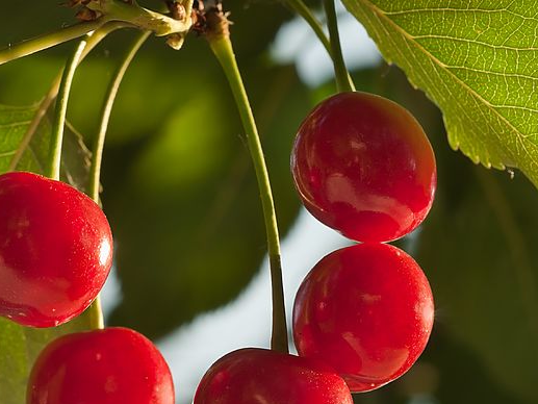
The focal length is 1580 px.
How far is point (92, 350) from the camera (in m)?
0.21
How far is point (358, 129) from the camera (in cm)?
20.3
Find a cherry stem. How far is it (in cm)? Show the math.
Position in the image: (258, 163)
Edge pixels: (221, 14), (286, 351)
Span in pixels = sqrt((286 - 221)^2 + (351 - 14)^2) = 343 px
True span ≈ 4.7 cm
Depth = focal length * true span / span in pixels = 1580 * 4.7 / 343 = 21.7 cm
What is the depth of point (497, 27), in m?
0.20
